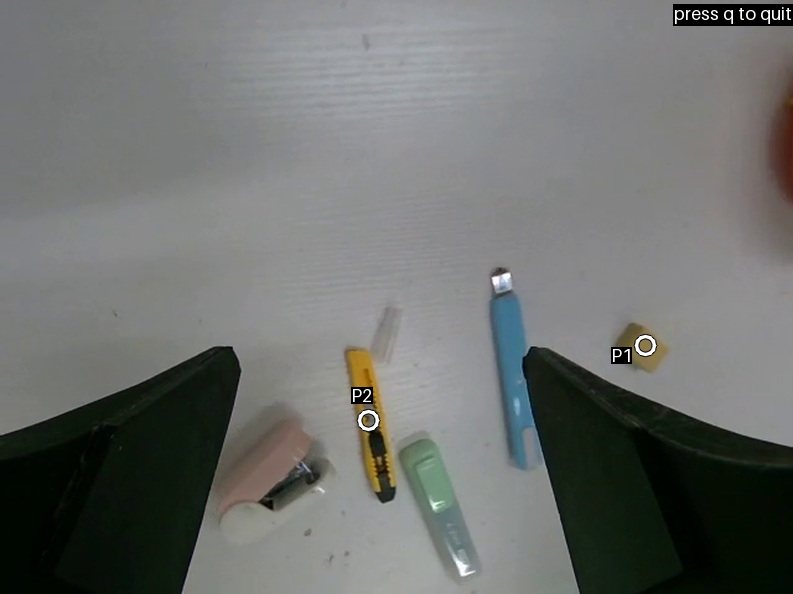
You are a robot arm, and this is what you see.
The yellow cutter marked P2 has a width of 18 millimeters.
